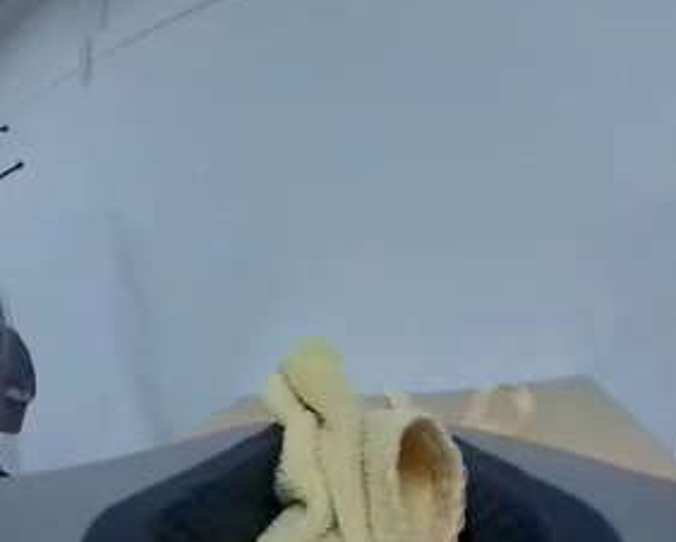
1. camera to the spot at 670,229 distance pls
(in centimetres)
The camera is 77.3 cm from the spot at 670,229.
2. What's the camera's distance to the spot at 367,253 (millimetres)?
1030 mm or so.
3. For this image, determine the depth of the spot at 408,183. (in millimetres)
Close to 990 mm.
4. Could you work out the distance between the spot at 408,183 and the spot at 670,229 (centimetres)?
About 74.7 cm apart.
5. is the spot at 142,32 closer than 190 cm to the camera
yes
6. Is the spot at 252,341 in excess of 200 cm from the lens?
no
